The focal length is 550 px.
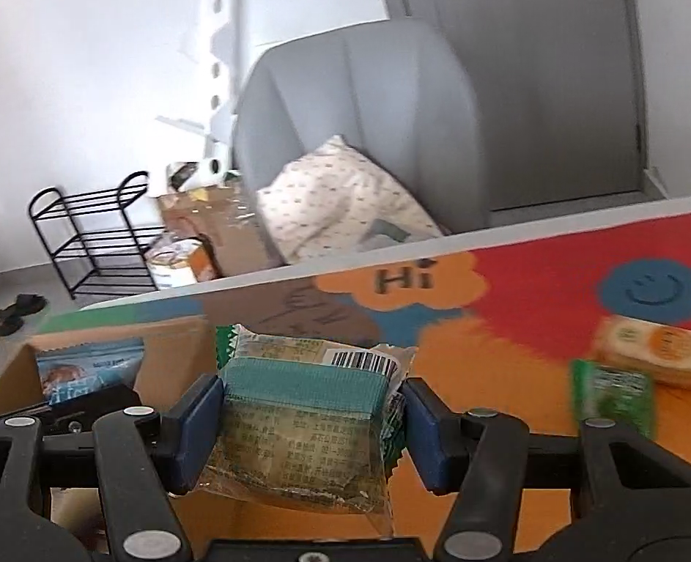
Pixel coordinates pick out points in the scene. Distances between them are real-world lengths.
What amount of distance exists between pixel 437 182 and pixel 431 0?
1.001 m

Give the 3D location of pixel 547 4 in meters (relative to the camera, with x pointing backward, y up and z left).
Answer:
(-1.597, 0.926, -0.697)

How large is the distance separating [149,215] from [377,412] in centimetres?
205.6

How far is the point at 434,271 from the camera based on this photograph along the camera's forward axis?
49.3 centimetres

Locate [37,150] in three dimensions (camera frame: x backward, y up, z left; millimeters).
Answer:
(-2154, 584, 1396)

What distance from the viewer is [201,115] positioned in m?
1.851

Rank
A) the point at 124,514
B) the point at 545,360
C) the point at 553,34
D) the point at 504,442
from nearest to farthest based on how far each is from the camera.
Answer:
the point at 124,514 → the point at 504,442 → the point at 545,360 → the point at 553,34

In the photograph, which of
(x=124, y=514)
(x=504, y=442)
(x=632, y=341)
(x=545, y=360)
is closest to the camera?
(x=124, y=514)

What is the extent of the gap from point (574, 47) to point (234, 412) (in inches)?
75.86

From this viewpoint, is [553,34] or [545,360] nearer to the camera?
[545,360]

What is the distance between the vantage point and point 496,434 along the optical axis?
3.58 inches

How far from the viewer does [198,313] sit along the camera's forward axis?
0.534 m

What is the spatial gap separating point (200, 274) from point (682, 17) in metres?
1.743

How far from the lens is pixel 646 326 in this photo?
1.065ft

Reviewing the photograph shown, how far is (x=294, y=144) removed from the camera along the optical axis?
1.040 metres

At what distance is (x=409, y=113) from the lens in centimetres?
99.3

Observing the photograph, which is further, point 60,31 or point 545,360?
point 60,31

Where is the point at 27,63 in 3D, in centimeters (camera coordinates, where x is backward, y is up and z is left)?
(-192.3, 92.5, 135.4)

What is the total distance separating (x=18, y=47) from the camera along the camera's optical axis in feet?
6.181

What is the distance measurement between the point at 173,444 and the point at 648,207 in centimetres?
52.6

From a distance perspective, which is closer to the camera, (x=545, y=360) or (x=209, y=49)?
(x=545, y=360)

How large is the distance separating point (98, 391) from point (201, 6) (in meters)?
1.871

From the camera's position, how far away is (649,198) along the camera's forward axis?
1.813 metres
